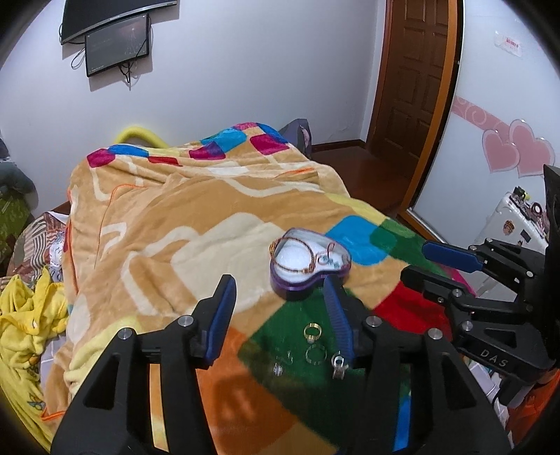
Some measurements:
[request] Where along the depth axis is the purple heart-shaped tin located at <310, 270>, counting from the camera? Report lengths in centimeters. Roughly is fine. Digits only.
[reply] 25
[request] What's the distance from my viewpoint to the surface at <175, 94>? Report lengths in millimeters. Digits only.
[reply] 1027
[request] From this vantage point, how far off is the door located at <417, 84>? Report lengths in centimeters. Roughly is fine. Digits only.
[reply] 123
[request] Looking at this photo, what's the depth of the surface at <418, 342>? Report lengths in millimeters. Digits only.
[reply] 63
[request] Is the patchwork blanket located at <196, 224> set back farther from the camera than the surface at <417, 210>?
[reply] No
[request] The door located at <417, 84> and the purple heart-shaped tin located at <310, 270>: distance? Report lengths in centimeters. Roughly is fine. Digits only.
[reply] 192
